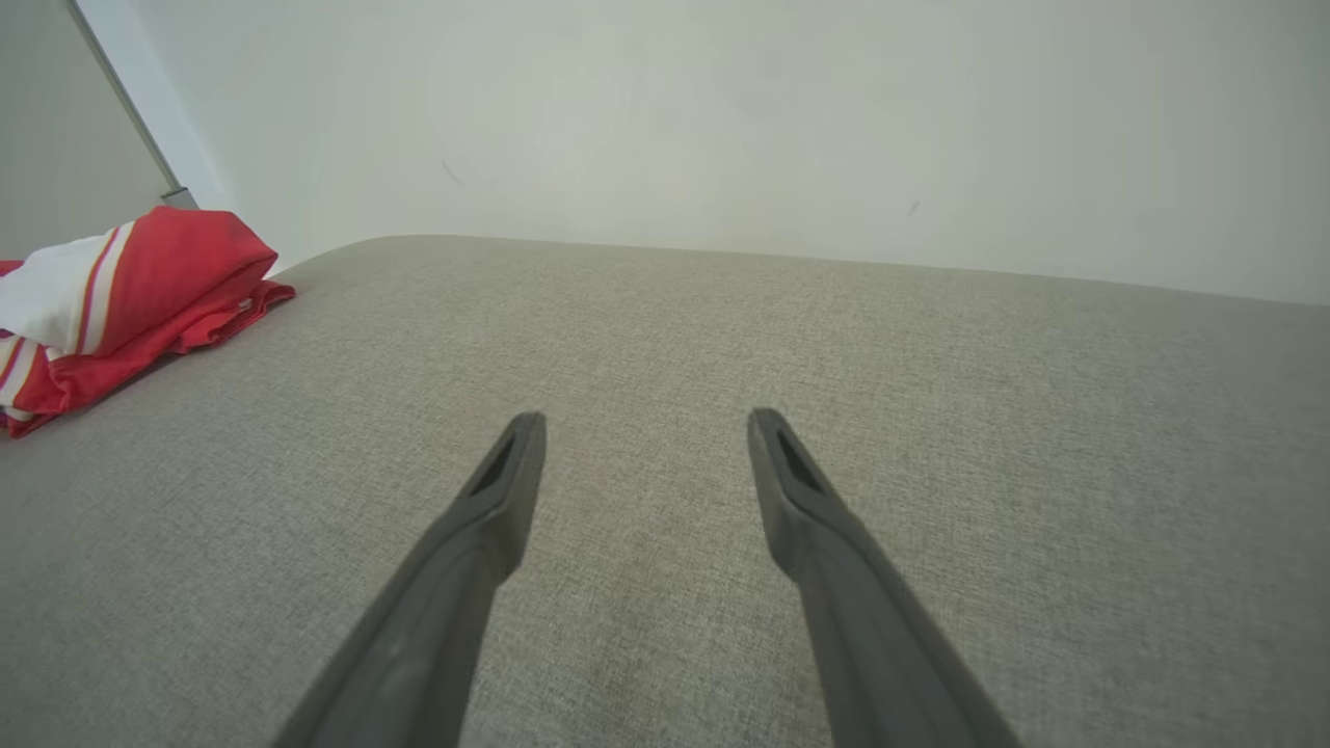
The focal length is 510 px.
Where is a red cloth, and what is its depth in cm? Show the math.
Location: (191, 294)
Edges: (98, 257), (151, 362)
Span in the image = √((151 − 98)² + (362 − 257)²) = 118 px
Actual span ≈ 7.5 cm
Depth = focal length × actual span ÷ span in the image = 510 × 7.5 ÷ 118 = 32.4 cm
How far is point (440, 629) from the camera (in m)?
0.066
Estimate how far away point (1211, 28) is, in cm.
32.0
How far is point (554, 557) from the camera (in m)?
0.186
